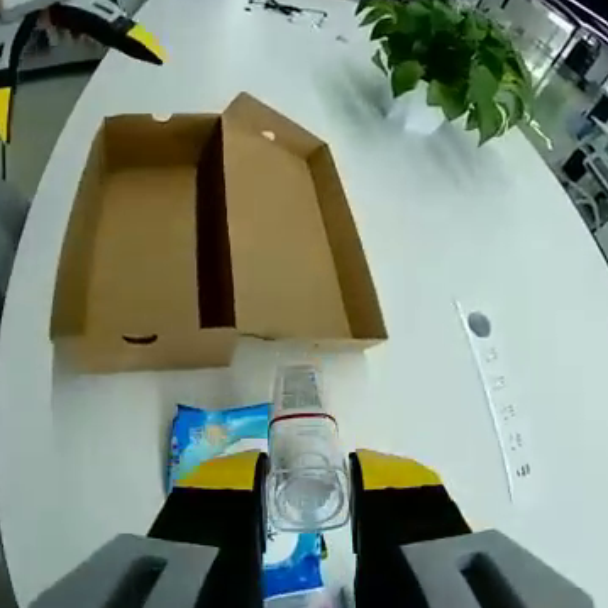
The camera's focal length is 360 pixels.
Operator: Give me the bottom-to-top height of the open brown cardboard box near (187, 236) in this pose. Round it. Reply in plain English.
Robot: It's 9 cm tall.
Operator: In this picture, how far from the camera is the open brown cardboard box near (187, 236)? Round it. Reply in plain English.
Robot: It's about 40 cm away.
